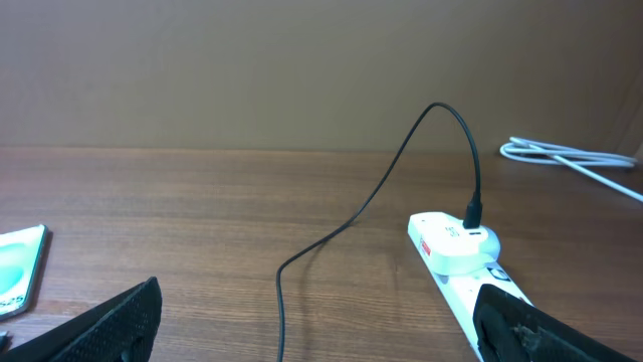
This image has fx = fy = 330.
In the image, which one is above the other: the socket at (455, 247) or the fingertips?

The socket at (455, 247).

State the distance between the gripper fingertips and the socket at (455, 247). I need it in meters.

0.239 meters.

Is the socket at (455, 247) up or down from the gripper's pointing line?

Down.

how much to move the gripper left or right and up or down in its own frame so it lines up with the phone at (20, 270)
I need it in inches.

Left: 12.1 inches / down: 6.0 inches.

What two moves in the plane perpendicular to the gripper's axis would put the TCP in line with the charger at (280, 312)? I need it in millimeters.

Left: 35 millimeters / down: 160 millimeters.

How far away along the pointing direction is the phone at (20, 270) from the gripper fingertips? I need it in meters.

0.189 meters.

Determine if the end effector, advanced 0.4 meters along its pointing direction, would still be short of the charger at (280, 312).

No.

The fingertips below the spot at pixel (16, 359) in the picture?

No.

